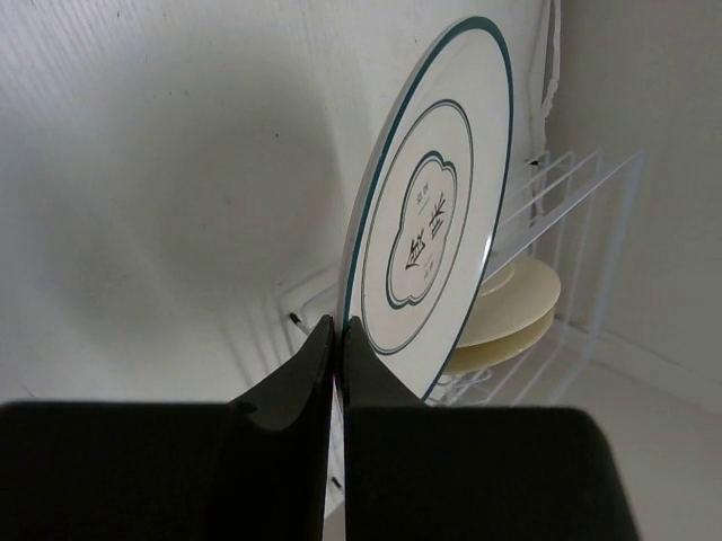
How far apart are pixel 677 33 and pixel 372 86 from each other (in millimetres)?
308

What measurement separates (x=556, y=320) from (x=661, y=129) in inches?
12.99

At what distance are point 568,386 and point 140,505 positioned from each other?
0.720 metres

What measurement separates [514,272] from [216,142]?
0.227m

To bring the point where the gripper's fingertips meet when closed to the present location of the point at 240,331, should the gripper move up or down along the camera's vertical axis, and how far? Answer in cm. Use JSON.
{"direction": "down", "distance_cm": 2.3}

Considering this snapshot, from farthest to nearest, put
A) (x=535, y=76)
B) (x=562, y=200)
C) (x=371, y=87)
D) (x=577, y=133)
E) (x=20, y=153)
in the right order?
(x=562, y=200) > (x=577, y=133) > (x=535, y=76) > (x=371, y=87) > (x=20, y=153)

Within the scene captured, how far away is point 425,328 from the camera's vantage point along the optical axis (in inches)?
9.31

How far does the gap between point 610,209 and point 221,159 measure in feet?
1.575

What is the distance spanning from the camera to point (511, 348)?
31.2 cm

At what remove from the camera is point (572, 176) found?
55.3cm

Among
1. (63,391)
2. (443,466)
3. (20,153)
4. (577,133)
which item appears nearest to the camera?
(443,466)

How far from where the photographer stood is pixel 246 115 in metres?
0.262

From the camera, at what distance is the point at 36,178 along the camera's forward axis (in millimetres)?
201

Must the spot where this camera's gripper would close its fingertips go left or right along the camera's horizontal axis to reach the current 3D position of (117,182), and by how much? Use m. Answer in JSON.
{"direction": "left", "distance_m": 0.119}

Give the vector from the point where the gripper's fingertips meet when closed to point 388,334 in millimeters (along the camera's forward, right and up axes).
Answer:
(50, 19, -9)

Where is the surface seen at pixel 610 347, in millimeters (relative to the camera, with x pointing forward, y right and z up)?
(648, 369, -104)

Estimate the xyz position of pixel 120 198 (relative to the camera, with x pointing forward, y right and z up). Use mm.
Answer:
(229, -126, 41)

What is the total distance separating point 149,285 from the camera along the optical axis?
0.844ft

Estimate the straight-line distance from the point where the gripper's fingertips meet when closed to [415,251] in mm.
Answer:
64

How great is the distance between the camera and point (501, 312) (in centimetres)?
30.3

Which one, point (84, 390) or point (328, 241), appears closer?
point (84, 390)

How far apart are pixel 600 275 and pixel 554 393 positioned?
0.186 meters

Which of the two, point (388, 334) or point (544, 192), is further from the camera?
point (544, 192)

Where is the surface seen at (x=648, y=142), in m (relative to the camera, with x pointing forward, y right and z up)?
(0.470, 0.309, 0.145)

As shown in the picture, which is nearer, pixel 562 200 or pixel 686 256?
pixel 686 256

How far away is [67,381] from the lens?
0.797ft

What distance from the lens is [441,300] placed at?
246mm
